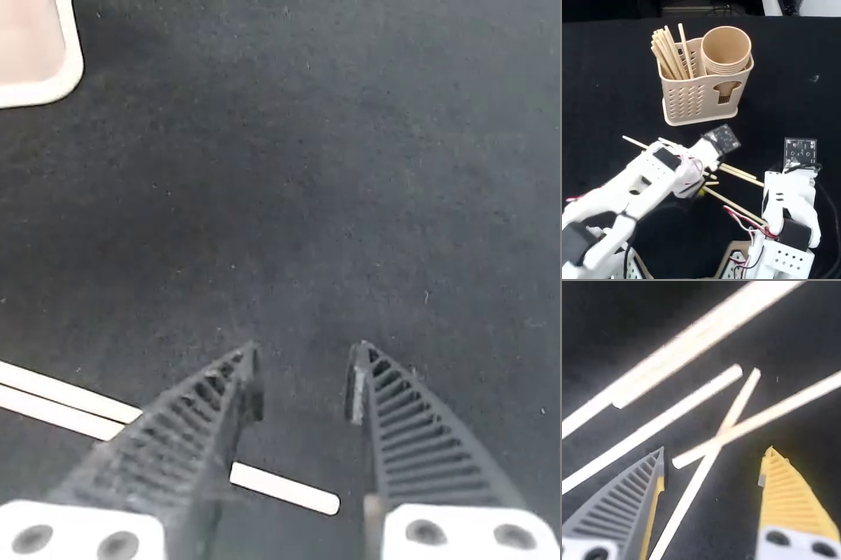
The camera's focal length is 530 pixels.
1. Need the closer of the surface at (84, 96) and the loose chopsticks at (285, 487) to the camera. Answer in a sentence.
Measured from the camera, the closer of the surface at (84, 96) and the loose chopsticks at (285, 487) is the loose chopsticks at (285, 487).
2. Depth of the surface at (426, 304) from the viewer? In mm, please. Answer in a sentence.
Relative to the camera, the surface at (426, 304) sits at a depth of 193 millimeters.
3. What is the depth value of the surface at (39, 431)? In mm, please. Answer in a sentence.
The camera sees the surface at (39, 431) at a depth of 166 millimeters.
4. the depth at the surface at (222, 246)? In mm, please. Answer in a sentence.
The distance from the camera to the surface at (222, 246) comes out to 190 millimeters.
5. Give me the range from the camera to the surface at (477, 272). In mm, please. Tell me briefly.
The surface at (477, 272) is at a depth of 199 millimeters.
6. Distance of the surface at (27, 132) from camera < 420 millimeters? Answer yes or no.
yes
7. Does the surface at (307, 318) sit beyond the 300 millimeters mark from the camera? Answer yes or no.
no
